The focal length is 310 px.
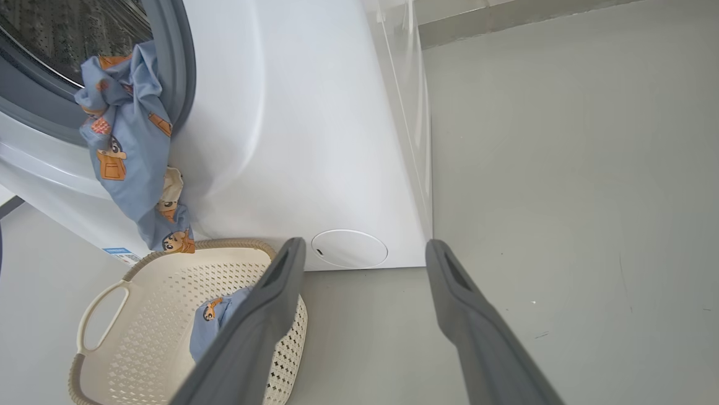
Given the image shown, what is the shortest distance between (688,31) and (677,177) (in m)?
0.412

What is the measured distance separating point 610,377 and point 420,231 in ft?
0.808

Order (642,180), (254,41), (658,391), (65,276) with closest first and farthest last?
(254,41) → (658,391) → (642,180) → (65,276)

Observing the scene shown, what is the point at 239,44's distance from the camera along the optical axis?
0.230 m

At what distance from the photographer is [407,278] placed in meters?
0.449

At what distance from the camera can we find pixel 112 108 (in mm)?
281

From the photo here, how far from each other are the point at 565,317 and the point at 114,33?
84.0 cm

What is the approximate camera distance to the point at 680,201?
0.390 meters

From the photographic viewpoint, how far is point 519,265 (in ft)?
1.346

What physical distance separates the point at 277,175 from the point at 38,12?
480 millimetres

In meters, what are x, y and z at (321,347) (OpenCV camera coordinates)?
(-0.053, 0.202, 0.428)

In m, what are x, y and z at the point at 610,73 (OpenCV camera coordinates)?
(0.494, -0.252, 0.570)

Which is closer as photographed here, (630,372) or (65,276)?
(630,372)

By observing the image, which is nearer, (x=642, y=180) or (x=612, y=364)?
(x=612, y=364)

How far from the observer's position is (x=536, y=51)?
682mm

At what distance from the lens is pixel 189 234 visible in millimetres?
388

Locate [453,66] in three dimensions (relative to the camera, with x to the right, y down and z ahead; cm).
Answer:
(24.2, -34.7, 75.9)

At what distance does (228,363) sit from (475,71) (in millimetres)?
800

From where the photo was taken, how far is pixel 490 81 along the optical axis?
2.200ft

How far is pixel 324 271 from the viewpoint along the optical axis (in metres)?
0.503

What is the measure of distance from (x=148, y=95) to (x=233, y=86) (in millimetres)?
81

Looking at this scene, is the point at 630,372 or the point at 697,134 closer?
the point at 630,372

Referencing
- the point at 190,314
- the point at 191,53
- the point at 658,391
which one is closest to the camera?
the point at 191,53
